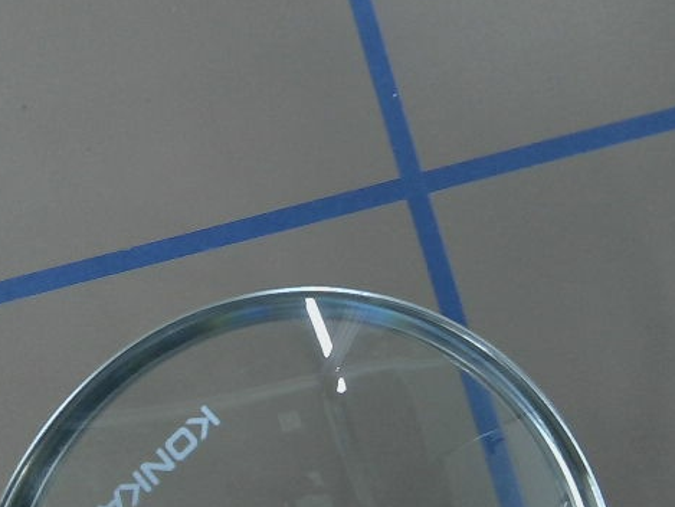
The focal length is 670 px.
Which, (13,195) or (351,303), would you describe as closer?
(351,303)

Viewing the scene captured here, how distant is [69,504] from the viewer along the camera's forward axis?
23.0cm

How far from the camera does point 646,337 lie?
29.5cm

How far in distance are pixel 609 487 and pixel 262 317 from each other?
17.4cm

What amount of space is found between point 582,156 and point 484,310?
0.08 m

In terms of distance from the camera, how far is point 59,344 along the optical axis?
289mm

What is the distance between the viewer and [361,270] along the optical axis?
297 mm

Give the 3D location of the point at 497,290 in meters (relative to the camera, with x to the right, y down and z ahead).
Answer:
(0.070, 0.016, 0.297)

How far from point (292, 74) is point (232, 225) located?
0.248 feet

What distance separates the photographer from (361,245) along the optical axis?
0.30 meters

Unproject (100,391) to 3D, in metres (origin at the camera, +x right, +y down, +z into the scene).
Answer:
(-0.072, 0.041, 0.196)

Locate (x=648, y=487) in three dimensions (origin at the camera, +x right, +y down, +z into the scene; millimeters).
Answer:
(131, 99, 285)

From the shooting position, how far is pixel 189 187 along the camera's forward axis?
30.1 centimetres

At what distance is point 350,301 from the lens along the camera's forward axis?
213 millimetres

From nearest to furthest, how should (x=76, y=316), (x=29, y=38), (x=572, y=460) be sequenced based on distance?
(x=572, y=460) → (x=76, y=316) → (x=29, y=38)

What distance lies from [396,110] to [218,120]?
82 mm

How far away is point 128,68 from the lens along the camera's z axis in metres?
0.31

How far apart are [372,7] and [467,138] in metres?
0.08

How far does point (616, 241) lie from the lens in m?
0.30

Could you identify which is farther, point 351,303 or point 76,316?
point 76,316

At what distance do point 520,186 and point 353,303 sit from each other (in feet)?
0.42

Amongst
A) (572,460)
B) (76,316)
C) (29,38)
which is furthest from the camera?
(29,38)

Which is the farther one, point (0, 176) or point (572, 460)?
point (0, 176)
